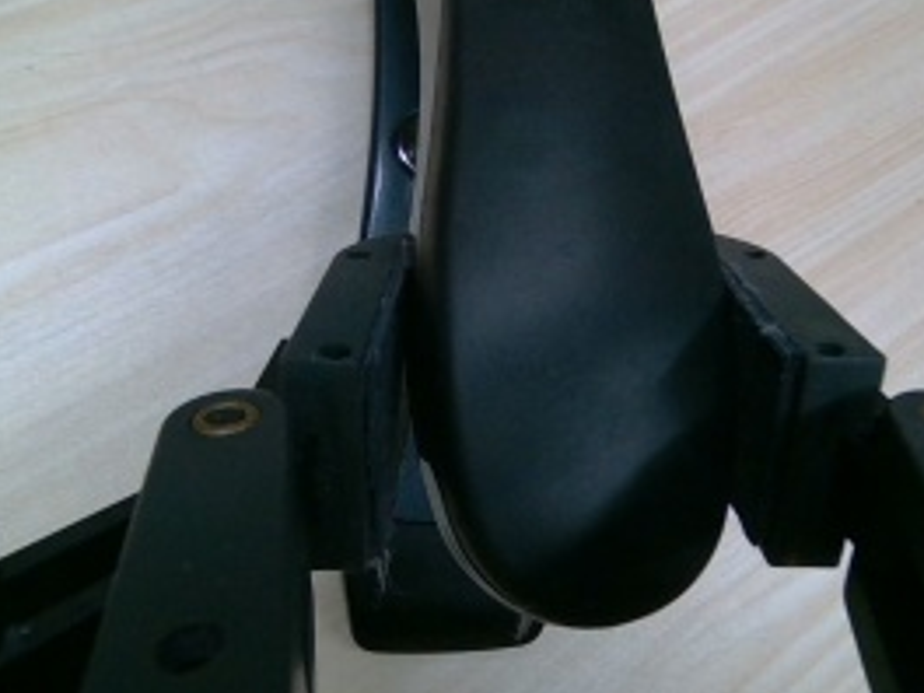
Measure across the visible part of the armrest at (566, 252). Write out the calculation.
True span ≈ 3.7 cm
Edge pixels: (418, 252), (715, 252)
Span in the image = 715 − 418 = 297 px
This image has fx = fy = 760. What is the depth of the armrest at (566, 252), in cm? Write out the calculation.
Depth = focal length × true span ÷ span in the image = 760 × 3.7 ÷ 297 = 9.5 cm
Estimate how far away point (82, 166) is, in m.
0.174
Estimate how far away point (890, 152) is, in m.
0.226
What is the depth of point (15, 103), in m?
0.176
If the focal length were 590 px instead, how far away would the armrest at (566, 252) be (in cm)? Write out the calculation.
Depth = focal length × true span ÷ span in the image = 590 × 3.7 ÷ 297 = 7.4 cm
